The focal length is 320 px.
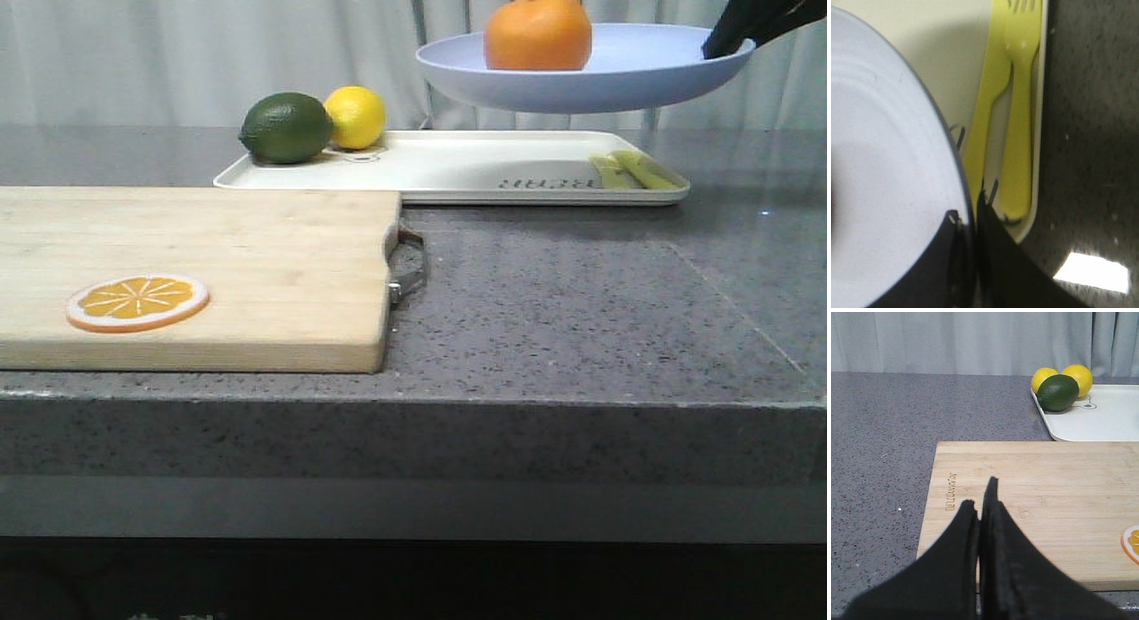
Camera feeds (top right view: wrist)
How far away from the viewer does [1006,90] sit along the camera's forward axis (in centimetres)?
23.1

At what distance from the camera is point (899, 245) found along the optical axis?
0.137 m

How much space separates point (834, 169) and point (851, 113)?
0.099ft

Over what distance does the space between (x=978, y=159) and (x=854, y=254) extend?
114 mm

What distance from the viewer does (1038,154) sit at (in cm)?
21.7

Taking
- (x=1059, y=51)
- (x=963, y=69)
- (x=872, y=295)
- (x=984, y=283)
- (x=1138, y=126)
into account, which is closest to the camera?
(x=984, y=283)

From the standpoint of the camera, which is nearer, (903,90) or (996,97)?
(903,90)

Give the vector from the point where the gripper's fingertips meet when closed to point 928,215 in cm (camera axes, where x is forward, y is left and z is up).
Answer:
(1.2, 1.9, 0.4)

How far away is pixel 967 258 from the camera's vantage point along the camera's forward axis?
0.298 feet

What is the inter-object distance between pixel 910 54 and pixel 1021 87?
11.1cm

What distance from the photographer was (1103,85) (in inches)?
8.25

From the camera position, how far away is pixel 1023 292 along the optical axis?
6.7 centimetres

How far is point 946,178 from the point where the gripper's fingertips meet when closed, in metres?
0.022

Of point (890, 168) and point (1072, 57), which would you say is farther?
point (1072, 57)

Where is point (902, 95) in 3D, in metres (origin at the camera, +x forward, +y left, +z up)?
(0.121, 0.032, 0.023)

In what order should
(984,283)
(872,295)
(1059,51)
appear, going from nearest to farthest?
(984,283), (872,295), (1059,51)

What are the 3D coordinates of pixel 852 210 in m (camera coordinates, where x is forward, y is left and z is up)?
(0.148, 0.063, -0.027)

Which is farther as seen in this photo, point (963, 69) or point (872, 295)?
point (963, 69)

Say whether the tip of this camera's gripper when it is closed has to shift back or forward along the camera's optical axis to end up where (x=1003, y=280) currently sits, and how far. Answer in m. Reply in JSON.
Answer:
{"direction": "back", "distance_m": 0.045}

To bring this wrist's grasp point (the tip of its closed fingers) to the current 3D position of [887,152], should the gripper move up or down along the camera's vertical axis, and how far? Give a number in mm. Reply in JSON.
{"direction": "up", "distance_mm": 30}

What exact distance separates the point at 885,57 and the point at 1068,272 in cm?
17.2

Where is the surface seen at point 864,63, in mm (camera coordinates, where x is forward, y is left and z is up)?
(129, 50, 38)

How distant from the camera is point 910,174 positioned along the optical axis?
132mm

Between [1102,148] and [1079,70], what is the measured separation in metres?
0.054

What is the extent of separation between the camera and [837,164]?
0.496ft

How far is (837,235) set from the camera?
0.152m

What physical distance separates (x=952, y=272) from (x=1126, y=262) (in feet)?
0.515
